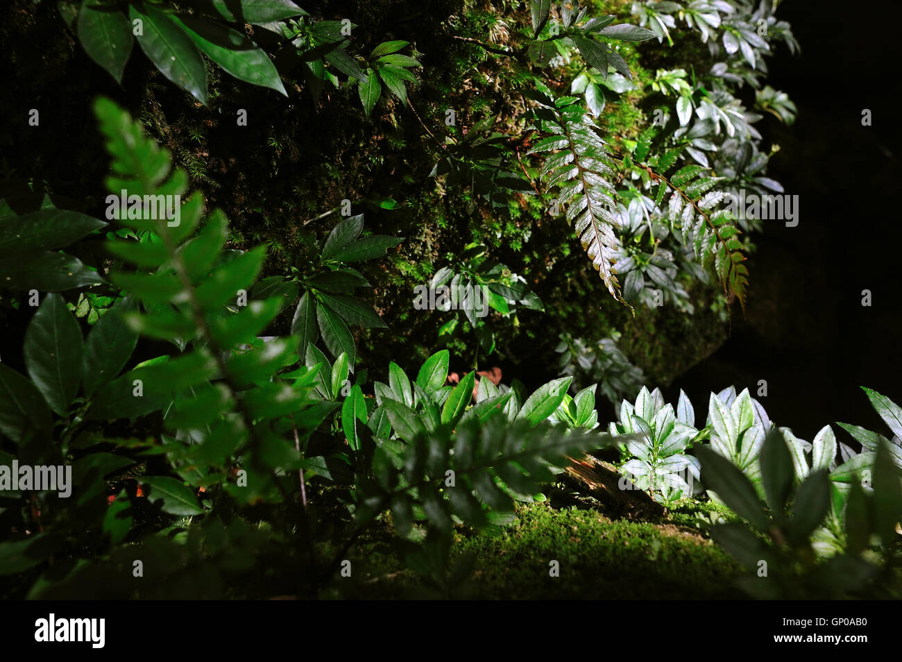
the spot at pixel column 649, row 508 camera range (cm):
69
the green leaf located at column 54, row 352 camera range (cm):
48
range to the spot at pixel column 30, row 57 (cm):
66
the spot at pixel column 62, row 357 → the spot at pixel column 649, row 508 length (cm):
62
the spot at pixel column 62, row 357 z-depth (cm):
48
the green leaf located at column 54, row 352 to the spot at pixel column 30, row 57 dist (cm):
41
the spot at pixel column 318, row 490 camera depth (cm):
66
